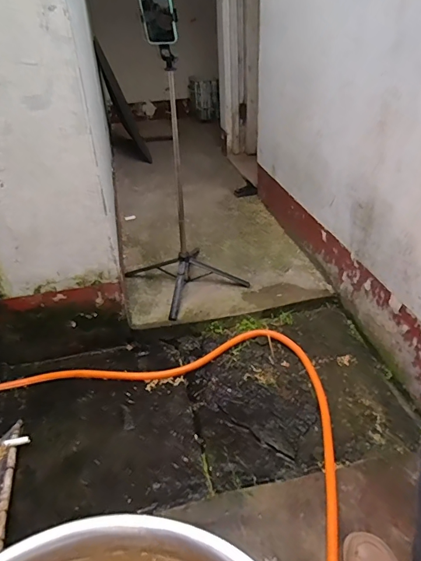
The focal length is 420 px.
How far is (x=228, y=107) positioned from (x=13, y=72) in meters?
2.08

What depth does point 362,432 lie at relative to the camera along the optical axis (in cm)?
102.9

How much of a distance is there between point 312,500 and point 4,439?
0.74m

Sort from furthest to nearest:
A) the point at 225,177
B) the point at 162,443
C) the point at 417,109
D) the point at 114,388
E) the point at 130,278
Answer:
the point at 225,177
the point at 130,278
the point at 114,388
the point at 162,443
the point at 417,109

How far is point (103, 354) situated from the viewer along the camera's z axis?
131.8 centimetres

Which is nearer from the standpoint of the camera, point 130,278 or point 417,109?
point 417,109

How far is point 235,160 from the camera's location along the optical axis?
106.73 inches

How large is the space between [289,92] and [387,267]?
32.97 inches

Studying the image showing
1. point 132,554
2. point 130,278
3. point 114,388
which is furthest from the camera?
point 130,278

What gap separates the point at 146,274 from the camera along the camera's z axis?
1563 millimetres

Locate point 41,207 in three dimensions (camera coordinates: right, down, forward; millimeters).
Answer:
(-426, -185, 1049)

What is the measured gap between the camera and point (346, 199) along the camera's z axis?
4.152 feet

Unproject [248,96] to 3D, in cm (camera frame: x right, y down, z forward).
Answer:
(23.6, -115.5, 257.7)

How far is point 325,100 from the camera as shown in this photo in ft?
4.38

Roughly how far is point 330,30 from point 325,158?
0.38m

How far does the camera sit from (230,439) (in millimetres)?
1038

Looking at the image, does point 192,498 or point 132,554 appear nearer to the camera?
point 132,554

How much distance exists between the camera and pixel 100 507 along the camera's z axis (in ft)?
3.01

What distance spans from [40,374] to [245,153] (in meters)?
2.05

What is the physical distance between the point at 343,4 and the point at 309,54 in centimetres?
24.0

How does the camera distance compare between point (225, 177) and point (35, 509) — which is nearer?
point (35, 509)

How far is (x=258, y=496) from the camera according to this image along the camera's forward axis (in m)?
0.90

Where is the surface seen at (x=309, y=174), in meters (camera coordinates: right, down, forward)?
(0.359, -0.385, 1.490)
